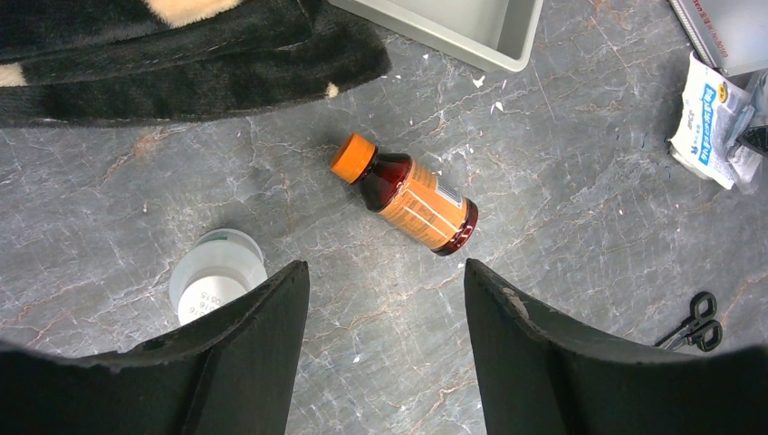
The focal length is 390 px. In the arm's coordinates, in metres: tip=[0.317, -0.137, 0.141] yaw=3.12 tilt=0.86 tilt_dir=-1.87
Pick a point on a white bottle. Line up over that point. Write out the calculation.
White bottle: pixel (219, 271)
Going straight down, the gripper lands at: (329, 233)
Error right in the image ≈ -0.063 m
Error up in the image ≈ -0.005 m
Image right, in the arm's axes = (cos(yaw), sin(yaw)) = (cos(3.12), sin(3.12)) = (-1.000, 0.022)
Image up, in the arm's axes = (-sin(yaw), cos(yaw)) = (-0.022, -1.000)
Move = error right × image right + error up × image up = -0.063 × (-1.000, 0.022) + (-0.005) × (-0.022, -1.000) = (0.063, 0.004) m
New position = tip + move = (0.317, -0.137) + (0.063, 0.004) = (0.380, -0.133) m
Distance to move = √(0.063² + 0.004²) = 0.063 m
Lined up before the move (within 0.02 m)? 0.063 ≥ 0.02, so no
